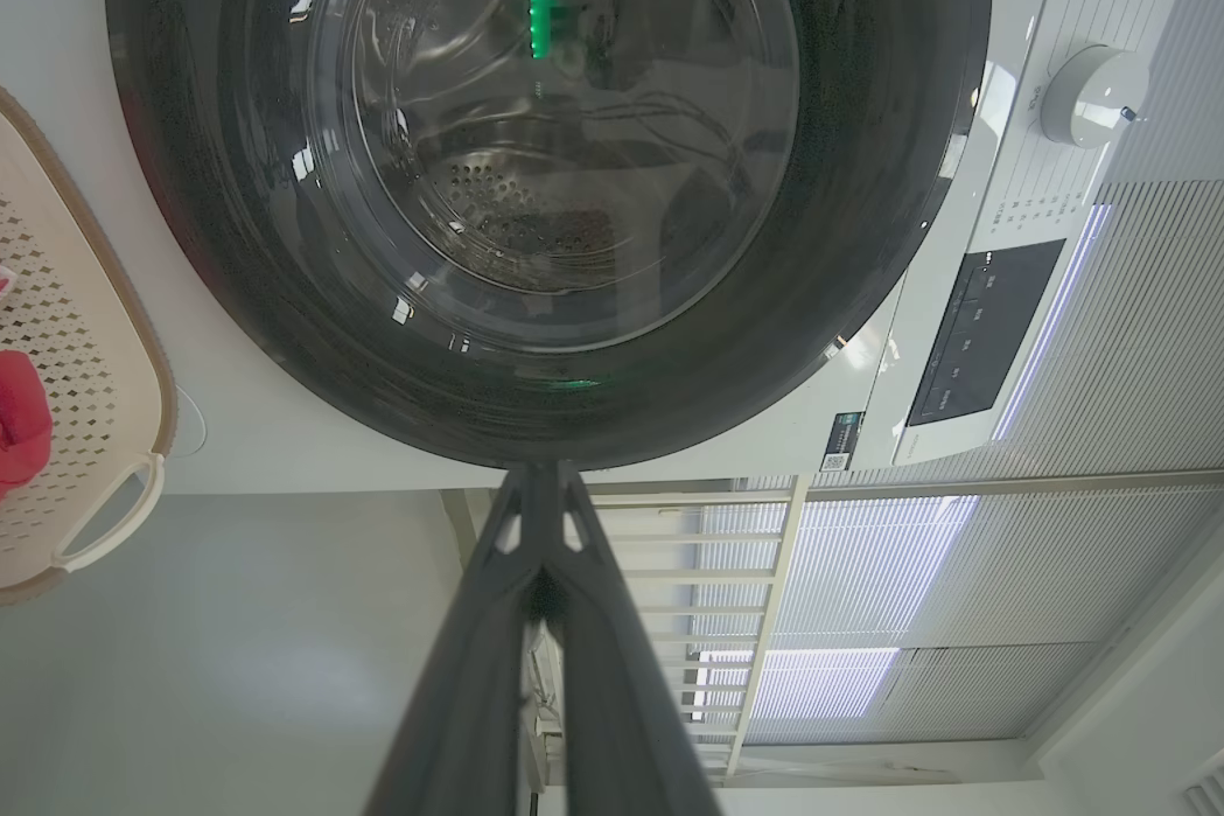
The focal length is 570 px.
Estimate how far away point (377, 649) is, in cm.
118.3
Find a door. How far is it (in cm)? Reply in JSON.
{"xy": [261, 269], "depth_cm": 37.9}
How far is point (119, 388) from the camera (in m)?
0.45
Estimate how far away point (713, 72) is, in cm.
35.1
